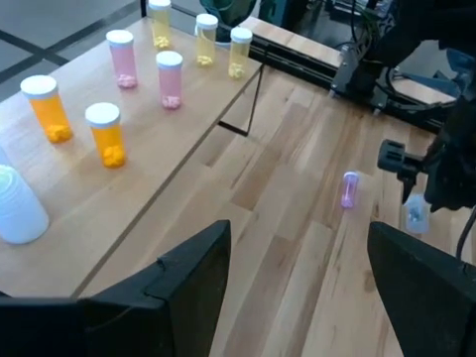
- If someone said the white ribbed cap at pixel (205, 19) is to the right of the yellow bottle at pixel (101, 113) in this photo, would they be right?
- Yes
- Turn the picture a quarter turn counterclockwise: would the yellow bottle at pixel (101, 113) be below or above the white ribbed cap at pixel (205, 19)?
- Below
- Which is safer from a crop that removes the bottom part of the photo, the yellow bottle at pixel (101, 113) or the white ribbed cap at pixel (205, 19)?
- The white ribbed cap
- Sorting items by how far they are from the camera, closest first, does the white ribbed cap at pixel (205, 19) come after the yellow bottle at pixel (101, 113)?
- Yes
- Assuming the yellow bottle at pixel (101, 113) and the white ribbed cap at pixel (205, 19) were identical in real size, which would cover more pixels, the white ribbed cap at pixel (205, 19) or the yellow bottle at pixel (101, 113)?
- The yellow bottle
